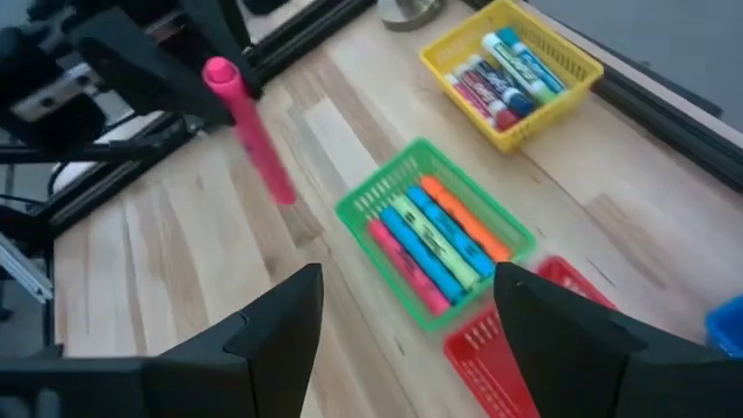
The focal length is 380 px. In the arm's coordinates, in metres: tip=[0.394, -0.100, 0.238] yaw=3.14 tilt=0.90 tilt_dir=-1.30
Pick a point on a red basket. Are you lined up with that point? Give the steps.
Red basket: pixel (476, 347)
Where the gripper would land, going straight down: (482, 364)
Gap right in the picture ≈ -0.002 m
Gap up in the picture ≈ 0.013 m
Picture right, in the arm's axes = (cos(yaw), sin(yaw)) = (cos(3.14), sin(3.14)) = (-1.000, 0.002)
Picture up, in the arm's axes = (-sin(yaw), cos(yaw)) = (-0.002, -1.000)
Move = gap right × picture right + gap up × picture up = -0.002 × (-1.000, 0.002) + 0.013 × (-0.002, -1.000) = (0.002, -0.013) m
Goal = tip + move = (0.394, -0.100) + (0.002, -0.013) = (0.396, -0.113) m
Length of the move = √(0.002² + (-0.013)²) = 0.013 m
Lined up (within 0.02 m)? 0.013 < 0.02, so yes
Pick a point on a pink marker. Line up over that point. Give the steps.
Pink marker: pixel (221, 74)
Where the gripper would land, going straight down: (482, 364)
Gap right in the picture ≈ -0.086 m
Gap up in the picture ≈ 0.107 m
Picture right, in the arm's axes = (cos(yaw), sin(yaw)) = (cos(3.14), sin(3.14)) = (-1.000, 0.002)
Picture up, in the arm's axes = (-sin(yaw), cos(yaw)) = (-0.002, -1.000)
Move = gap right × picture right + gap up × picture up = -0.086 × (-1.000, 0.002) + 0.107 × (-0.002, -1.000) = (0.086, -0.107) m
Goal = tip + move = (0.394, -0.100) + (0.086, -0.107) = (0.480, -0.207) m
Length of the move = √(0.086² + (-0.107)²) = 0.137 m
Lined up already (within 0.02 m)? 0.137 ≥ 0.02, so no
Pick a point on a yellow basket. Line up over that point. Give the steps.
Yellow basket: pixel (578, 70)
Where the gripper would land, going straight down: (482, 364)
Gap right in the picture ≈ 0.128 m
Gap up in the picture ≈ 0.251 m
Picture right, in the arm's axes = (cos(yaw), sin(yaw)) = (cos(3.14), sin(3.14)) = (-1.000, 0.002)
Picture up, in the arm's axes = (-sin(yaw), cos(yaw)) = (-0.002, -1.000)
Move = gap right × picture right + gap up × picture up = 0.128 × (-1.000, 0.002) + 0.251 × (-0.002, -1.000) = (-0.129, -0.251) m
Goal = tip + move = (0.394, -0.100) + (-0.129, -0.251) = (0.265, -0.351) m
Length of the move = √((-0.129)² + (-0.251)²) = 0.282 m
Lined up already (within 0.02 m)? 0.282 ≥ 0.02, so no
